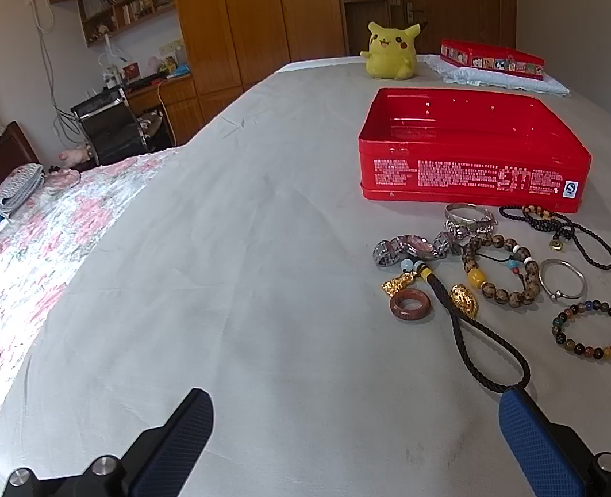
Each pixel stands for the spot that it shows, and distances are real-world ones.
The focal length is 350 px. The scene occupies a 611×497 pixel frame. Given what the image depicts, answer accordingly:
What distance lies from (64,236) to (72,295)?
1184 mm

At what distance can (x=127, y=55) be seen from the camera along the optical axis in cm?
267.1

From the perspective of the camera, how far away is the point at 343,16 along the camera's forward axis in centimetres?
189.6

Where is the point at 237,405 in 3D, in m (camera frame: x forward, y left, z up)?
(0.206, 0.046, -0.098)

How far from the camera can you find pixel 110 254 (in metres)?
0.387

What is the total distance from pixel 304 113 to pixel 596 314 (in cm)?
59.7

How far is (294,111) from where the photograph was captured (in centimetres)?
67.5

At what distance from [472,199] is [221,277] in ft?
0.845

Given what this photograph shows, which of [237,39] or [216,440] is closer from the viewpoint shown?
[216,440]

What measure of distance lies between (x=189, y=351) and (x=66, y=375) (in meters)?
0.137

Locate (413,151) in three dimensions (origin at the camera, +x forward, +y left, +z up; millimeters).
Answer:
(318, -101, 95)

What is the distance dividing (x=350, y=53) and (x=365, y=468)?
8.307 ft

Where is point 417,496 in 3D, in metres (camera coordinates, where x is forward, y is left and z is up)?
(0.141, -0.054, -0.126)

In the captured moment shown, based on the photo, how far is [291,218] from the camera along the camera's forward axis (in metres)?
0.361

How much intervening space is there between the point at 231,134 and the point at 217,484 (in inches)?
22.90

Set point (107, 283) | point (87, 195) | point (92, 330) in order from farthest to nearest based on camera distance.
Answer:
point (87, 195)
point (107, 283)
point (92, 330)

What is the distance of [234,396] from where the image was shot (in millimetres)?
211

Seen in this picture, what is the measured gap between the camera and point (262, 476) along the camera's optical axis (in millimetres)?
167

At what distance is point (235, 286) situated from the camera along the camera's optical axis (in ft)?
0.967

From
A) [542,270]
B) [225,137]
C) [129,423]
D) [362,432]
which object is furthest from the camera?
[225,137]

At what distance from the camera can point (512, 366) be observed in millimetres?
186

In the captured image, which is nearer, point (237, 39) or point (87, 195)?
point (87, 195)

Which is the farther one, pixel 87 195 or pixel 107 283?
pixel 87 195
